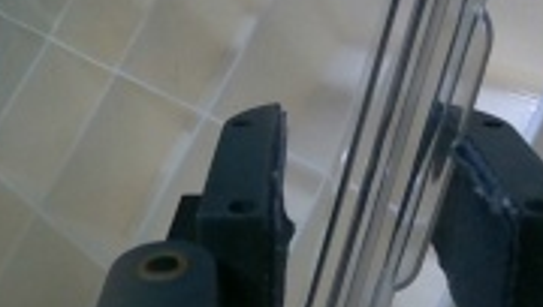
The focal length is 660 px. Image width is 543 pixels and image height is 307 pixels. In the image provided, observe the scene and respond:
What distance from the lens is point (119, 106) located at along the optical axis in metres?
0.271

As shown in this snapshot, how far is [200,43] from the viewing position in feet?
0.907

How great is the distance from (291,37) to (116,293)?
0.192m

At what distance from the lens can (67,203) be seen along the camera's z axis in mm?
271

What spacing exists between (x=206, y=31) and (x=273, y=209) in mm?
210

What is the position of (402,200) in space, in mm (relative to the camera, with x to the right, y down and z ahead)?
(19, 7, 93)

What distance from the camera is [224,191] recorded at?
0.264ft

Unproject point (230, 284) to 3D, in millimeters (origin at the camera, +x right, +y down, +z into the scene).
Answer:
(-5, 15, 76)

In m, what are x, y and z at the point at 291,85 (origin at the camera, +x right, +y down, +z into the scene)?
(0.008, -0.027, 0.254)

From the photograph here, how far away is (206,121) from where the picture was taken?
0.773 feet

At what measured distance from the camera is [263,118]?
0.333 feet

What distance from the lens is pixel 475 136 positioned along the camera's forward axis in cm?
9.2

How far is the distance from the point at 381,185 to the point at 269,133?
0.018 meters

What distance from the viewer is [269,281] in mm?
77

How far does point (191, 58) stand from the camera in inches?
10.77

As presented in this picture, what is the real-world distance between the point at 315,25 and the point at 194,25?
5.6 cm
